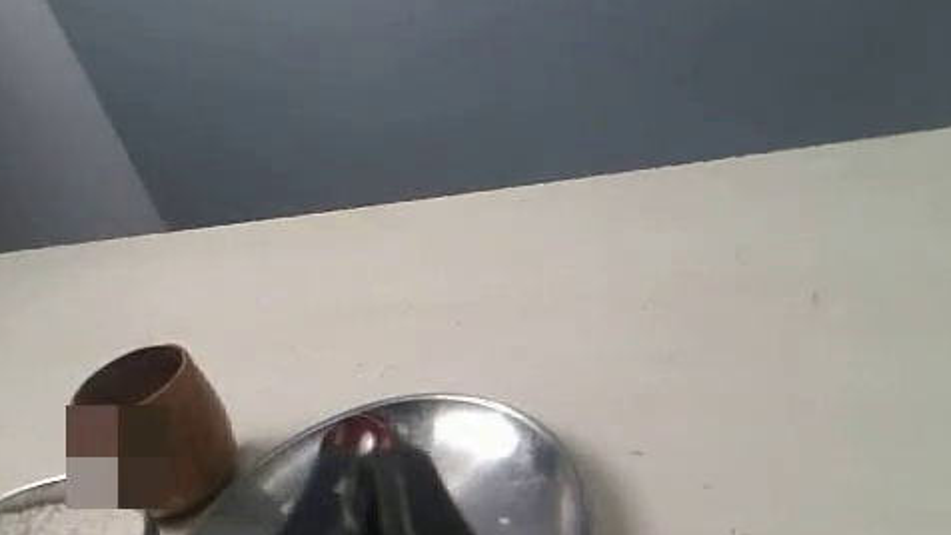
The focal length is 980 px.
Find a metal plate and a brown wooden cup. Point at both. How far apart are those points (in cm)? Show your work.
Metal plate: at (510, 476), depth ≈ 46.8 cm
Brown wooden cup: at (150, 416), depth ≈ 50.9 cm
Difference in the image plane ≈ 18.2 cm
Depth difference = 50.9 - 46.8 = 4.1 cm
Straight-line distance = √(difference in the image plane² + depth difference²) = √(18.2² + 4.1²) = 18.7 cm
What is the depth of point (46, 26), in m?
1.234
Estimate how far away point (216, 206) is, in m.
1.199
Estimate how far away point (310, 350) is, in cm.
65.6
